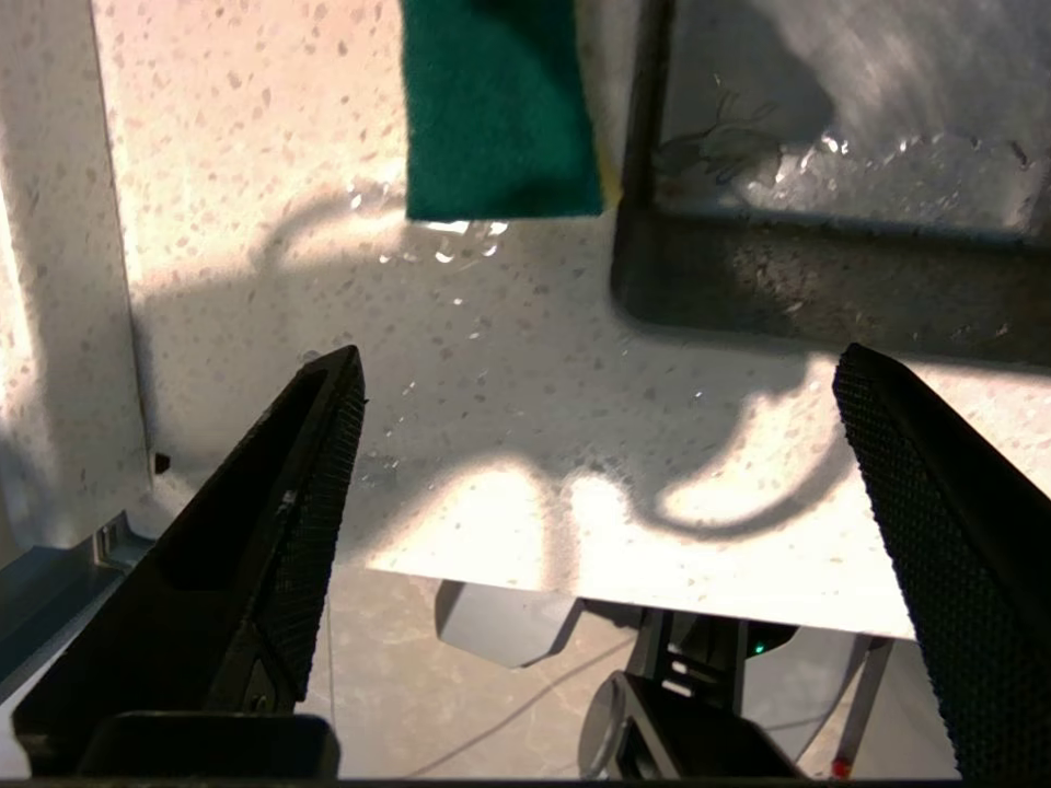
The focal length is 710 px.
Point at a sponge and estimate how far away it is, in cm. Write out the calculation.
Pixel: (504, 165)
Edges: (407, 111), (584, 106)
Apparent span = sqrt((584 - 407)^2 + (111 - 106)^2) = 177 px
Physical span: about 5.0 cm
Distance from the camera = focal length * physical span / apparent span = 710 * 5.0 / 177 = 20.1 cm
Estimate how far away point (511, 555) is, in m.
0.252
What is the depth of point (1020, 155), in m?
0.190
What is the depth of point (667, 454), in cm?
23.1
